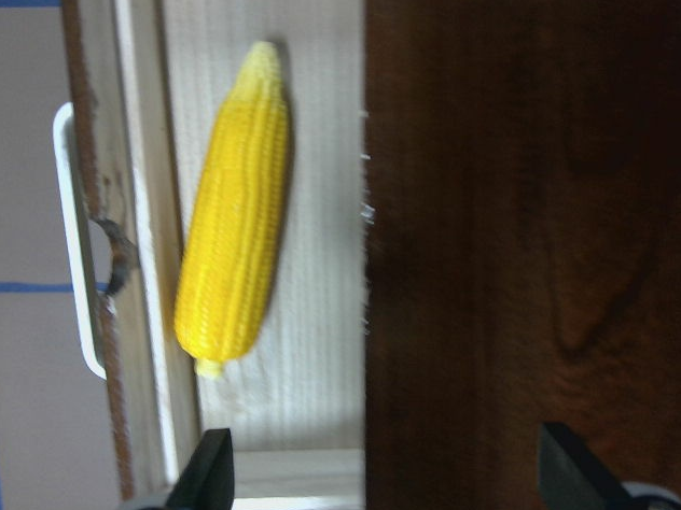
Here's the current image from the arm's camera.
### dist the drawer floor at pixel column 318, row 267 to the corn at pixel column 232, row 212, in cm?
6.2 centimetres

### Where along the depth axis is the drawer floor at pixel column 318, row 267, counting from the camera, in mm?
296 millimetres

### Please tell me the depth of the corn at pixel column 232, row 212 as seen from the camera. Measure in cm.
26.2 centimetres

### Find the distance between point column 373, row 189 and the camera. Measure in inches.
9.2 inches

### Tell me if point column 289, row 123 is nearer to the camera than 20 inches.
Yep

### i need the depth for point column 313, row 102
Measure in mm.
277 millimetres

